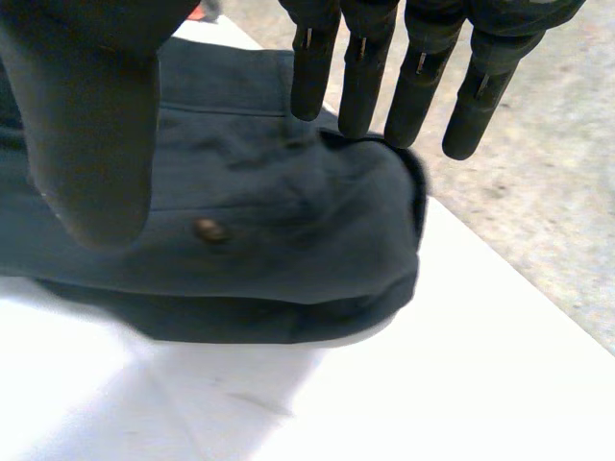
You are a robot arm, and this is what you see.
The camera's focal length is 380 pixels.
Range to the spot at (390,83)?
24.4 in
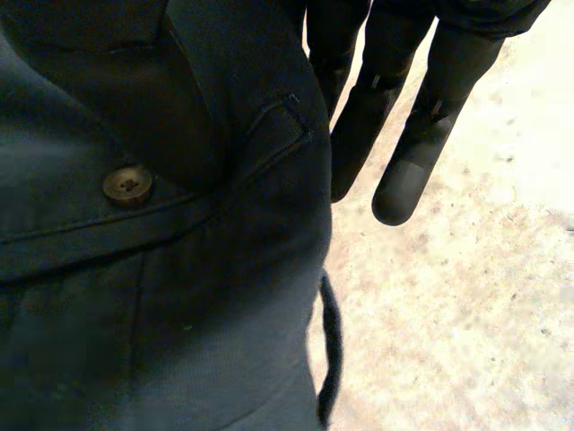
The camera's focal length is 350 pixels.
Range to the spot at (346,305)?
21.9 in
